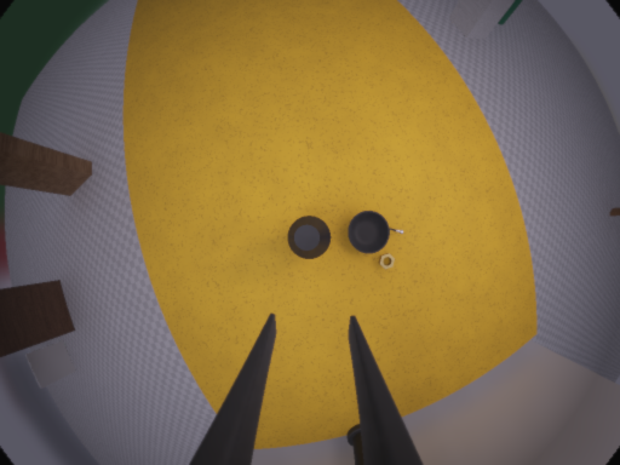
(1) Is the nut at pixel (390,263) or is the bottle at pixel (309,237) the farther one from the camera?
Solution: nut
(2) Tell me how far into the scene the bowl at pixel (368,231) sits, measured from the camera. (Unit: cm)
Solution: 42.2
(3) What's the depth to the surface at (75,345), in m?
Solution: 1.147
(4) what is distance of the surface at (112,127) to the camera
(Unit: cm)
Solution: 114.0
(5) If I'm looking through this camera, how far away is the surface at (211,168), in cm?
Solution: 44.3
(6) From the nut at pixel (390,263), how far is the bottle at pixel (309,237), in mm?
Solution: 211
